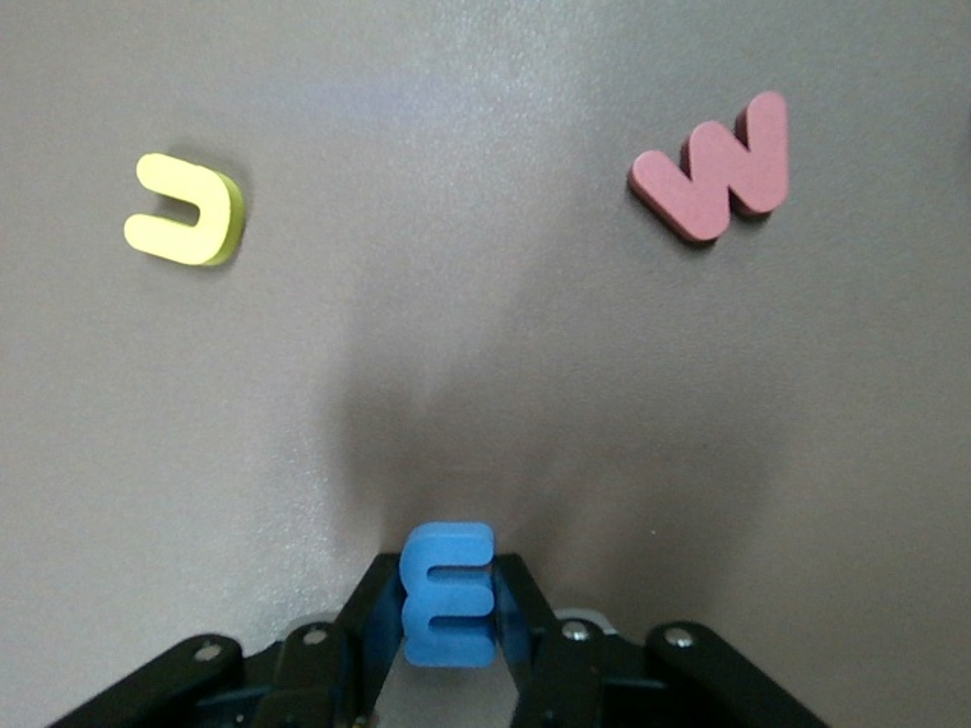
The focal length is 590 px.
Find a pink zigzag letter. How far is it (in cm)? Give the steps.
Location: (750, 167)
Endpoints: (653, 209), (787, 141)
Size in pixels = √((787 - 653)² + (209 - 141)²) = 150 px
Real size ≈ 3.2 cm
Depth = focal length × real size / size in pixels = 590 × 3.2 / 150 = 12.6 cm
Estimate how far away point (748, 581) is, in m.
0.151
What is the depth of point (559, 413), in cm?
14.7
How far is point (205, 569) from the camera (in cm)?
15.9
